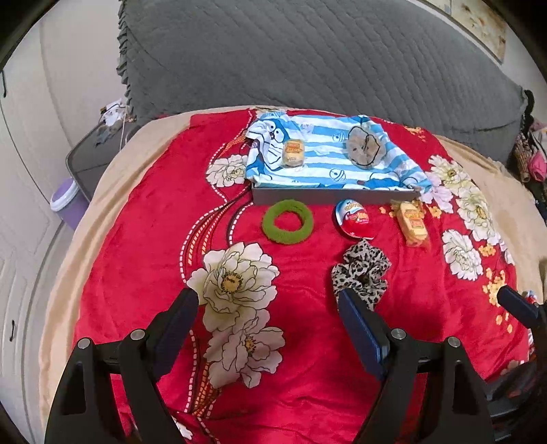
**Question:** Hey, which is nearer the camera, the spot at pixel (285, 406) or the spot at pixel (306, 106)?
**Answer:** That's the spot at pixel (285, 406).

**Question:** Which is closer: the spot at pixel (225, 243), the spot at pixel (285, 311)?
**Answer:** That's the spot at pixel (285, 311).

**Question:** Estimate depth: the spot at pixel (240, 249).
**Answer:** That's 28.8 cm.

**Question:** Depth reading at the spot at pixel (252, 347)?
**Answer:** The camera is 20.2 cm from the spot at pixel (252, 347).

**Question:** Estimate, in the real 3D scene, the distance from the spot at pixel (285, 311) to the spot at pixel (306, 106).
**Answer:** Looks like 66.7 cm.

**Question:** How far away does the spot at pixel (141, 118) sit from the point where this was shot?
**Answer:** I'd estimate 61.3 cm.

